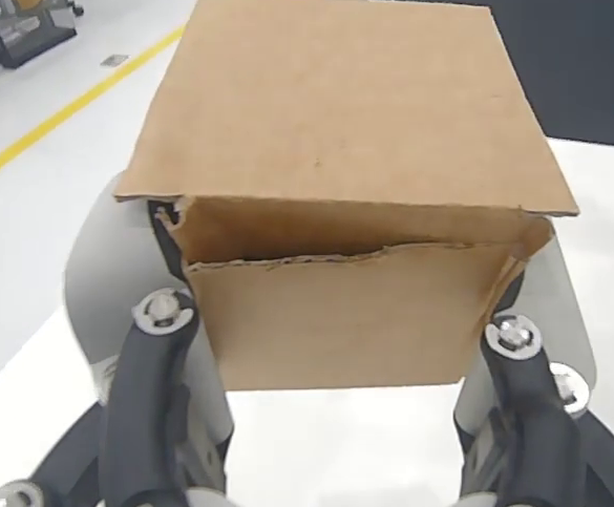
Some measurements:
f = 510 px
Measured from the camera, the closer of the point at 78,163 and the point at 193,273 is the point at 193,273.
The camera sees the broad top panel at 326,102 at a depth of 0.109 m.
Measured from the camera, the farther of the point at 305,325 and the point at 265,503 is the point at 265,503.
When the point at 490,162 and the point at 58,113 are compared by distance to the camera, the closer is the point at 490,162.
